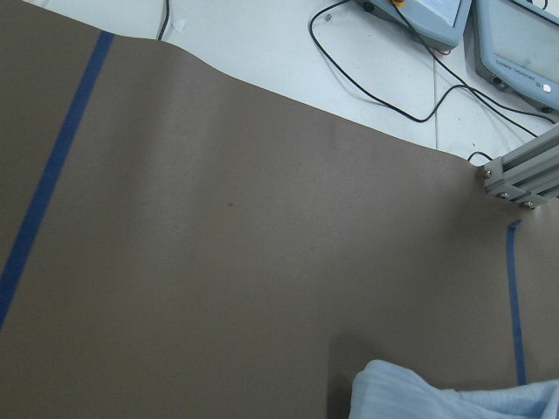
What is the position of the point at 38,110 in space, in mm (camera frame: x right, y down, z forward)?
(-165, -70, 277)

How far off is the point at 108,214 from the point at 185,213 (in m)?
0.05

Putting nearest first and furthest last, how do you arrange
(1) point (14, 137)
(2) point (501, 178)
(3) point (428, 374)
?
(1) point (14, 137), (3) point (428, 374), (2) point (501, 178)

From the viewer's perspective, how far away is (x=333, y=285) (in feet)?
1.03

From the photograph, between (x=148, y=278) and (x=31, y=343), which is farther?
(x=148, y=278)

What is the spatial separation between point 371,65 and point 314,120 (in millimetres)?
266

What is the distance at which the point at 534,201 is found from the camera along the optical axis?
0.41m

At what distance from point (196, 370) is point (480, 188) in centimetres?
32.1

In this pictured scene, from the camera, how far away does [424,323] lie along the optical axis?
1.091 feet

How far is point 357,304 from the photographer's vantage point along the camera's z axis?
1.036 ft

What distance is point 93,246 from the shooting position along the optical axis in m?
0.26

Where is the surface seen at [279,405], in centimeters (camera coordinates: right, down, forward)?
(-0.1, 12.9, 26.9)

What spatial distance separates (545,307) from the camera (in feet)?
1.27

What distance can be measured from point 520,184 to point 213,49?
364 millimetres

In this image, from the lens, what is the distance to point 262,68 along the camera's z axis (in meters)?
0.50

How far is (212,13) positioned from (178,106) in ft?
0.81

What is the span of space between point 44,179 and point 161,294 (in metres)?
0.11

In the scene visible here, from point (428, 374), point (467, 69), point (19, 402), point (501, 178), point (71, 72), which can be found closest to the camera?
point (19, 402)

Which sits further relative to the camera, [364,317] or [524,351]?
[524,351]

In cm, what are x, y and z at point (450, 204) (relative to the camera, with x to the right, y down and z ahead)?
(16.2, -0.7, 38.7)

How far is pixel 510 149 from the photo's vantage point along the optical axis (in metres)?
0.62

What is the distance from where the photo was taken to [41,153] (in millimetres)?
268
